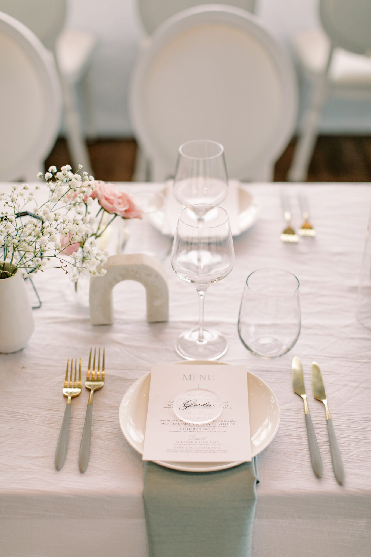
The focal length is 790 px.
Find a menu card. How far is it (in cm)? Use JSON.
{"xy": [197, 434], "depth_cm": 98.3}
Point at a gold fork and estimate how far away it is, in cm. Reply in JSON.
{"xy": [93, 387], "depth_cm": 107.8}
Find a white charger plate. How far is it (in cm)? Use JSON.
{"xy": [256, 414], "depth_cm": 101.8}
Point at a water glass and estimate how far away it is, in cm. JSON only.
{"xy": [270, 313], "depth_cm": 107.6}
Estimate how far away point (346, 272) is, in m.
1.32
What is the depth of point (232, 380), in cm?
105.6
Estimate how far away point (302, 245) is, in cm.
138.7
